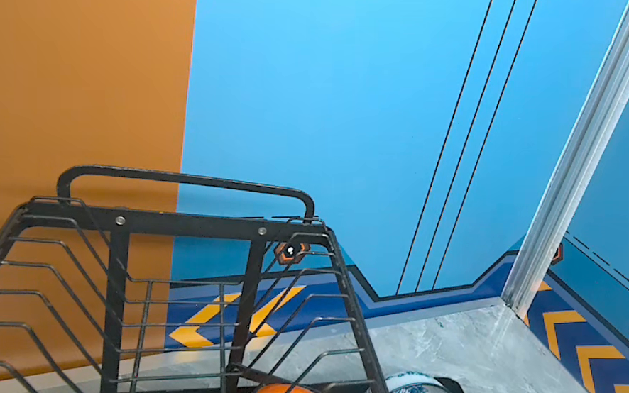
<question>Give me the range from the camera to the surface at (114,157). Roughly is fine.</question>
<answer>50 cm.</answer>
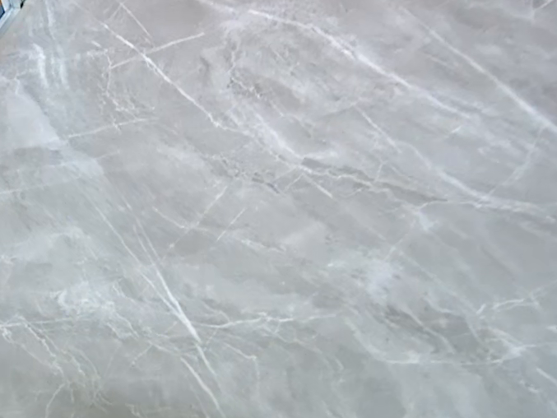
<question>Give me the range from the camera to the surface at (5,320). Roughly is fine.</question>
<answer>23 cm.</answer>
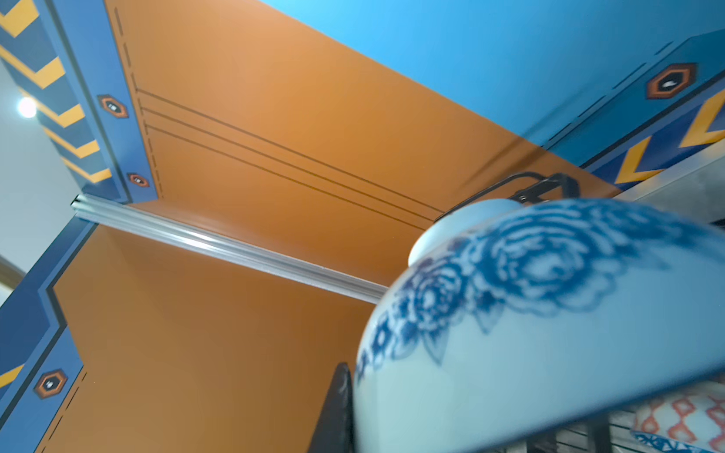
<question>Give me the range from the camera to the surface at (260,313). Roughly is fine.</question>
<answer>78 cm.</answer>
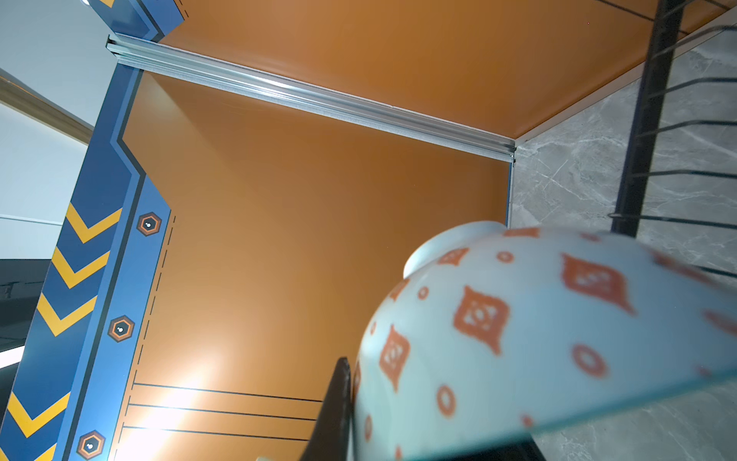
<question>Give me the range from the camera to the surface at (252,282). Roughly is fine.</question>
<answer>56 cm.</answer>
